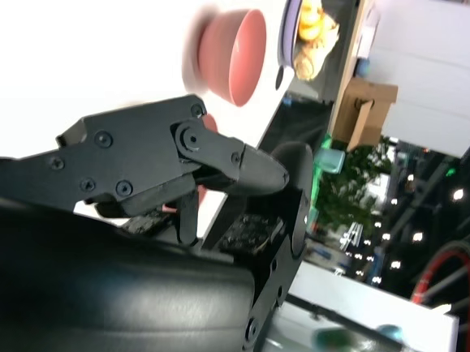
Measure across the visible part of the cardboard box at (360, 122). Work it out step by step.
Actual size ≈ 37.7 cm
Edges: (352, 148), (374, 83)
Apparent size = √((374 − 352)² + (148 − 83)²) = 69 px
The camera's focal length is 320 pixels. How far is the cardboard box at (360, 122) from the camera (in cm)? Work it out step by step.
Depth = focal length × actual size / apparent size = 320 × 37.7 / 69 = 174.8 cm
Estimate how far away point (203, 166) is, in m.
0.097
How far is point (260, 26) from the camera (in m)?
0.388
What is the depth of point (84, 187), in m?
0.072
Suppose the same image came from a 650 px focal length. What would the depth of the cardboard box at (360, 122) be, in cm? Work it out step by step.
Depth = focal length × actual size / apparent size = 650 × 37.7 / 69 = 355.1 cm
